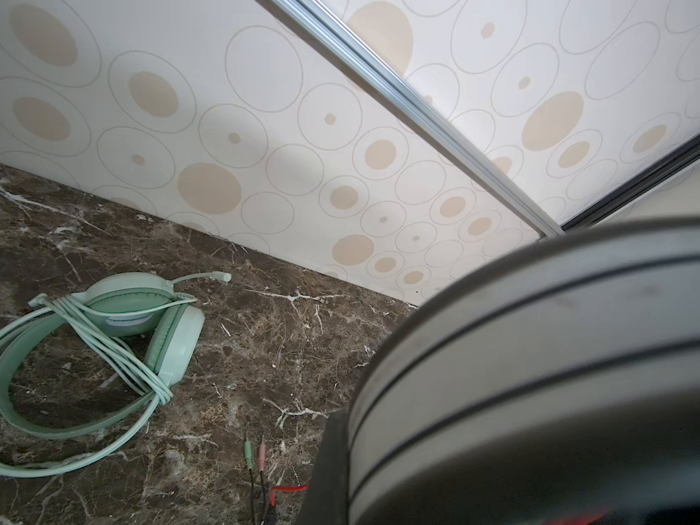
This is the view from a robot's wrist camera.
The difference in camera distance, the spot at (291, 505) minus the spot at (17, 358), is 11.2 cm.
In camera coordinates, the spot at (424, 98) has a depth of 44.5 cm.
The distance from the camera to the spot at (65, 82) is 38.9 cm.
